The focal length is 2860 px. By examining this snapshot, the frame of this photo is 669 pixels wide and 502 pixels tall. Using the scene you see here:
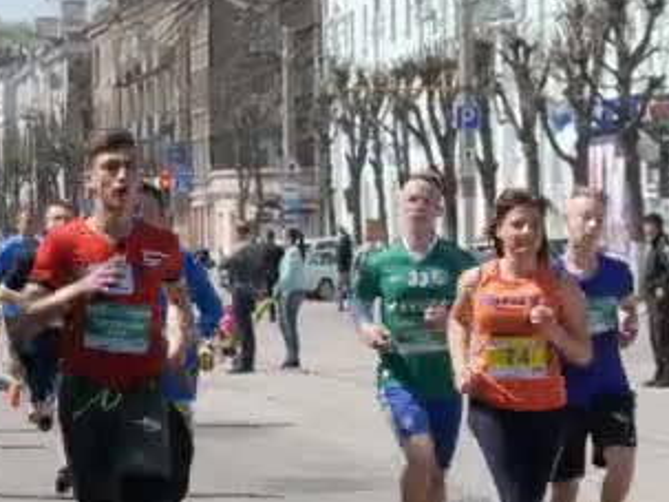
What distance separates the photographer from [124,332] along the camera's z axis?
9631mm

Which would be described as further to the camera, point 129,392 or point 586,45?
point 586,45

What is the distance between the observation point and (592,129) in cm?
6208

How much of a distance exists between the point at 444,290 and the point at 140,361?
2.75 metres

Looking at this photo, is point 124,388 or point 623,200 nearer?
point 124,388

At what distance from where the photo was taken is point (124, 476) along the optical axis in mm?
9560

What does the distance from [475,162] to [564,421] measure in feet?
193

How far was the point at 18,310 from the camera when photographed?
9.88 m

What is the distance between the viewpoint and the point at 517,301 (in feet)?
35.1

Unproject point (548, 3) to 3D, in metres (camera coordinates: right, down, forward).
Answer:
(5.37, -6.21, 72.02)

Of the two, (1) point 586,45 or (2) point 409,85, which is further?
(2) point 409,85

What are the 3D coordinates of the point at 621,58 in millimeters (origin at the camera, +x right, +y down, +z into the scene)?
(5858, -3922, 58648)

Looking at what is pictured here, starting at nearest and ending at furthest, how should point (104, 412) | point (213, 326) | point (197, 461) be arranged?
point (104, 412) < point (213, 326) < point (197, 461)

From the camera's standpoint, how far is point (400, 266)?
40.2ft

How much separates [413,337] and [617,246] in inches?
2030

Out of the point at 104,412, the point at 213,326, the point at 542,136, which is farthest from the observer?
the point at 542,136

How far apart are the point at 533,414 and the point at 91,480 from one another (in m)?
1.88

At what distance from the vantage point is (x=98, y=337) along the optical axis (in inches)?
380

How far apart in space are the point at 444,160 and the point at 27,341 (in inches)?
2525

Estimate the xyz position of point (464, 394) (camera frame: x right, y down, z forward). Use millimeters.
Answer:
(499, 550, 10979)

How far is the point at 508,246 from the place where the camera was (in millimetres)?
10719

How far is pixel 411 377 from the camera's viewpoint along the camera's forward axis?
39.5 feet

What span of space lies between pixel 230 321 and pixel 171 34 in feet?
209
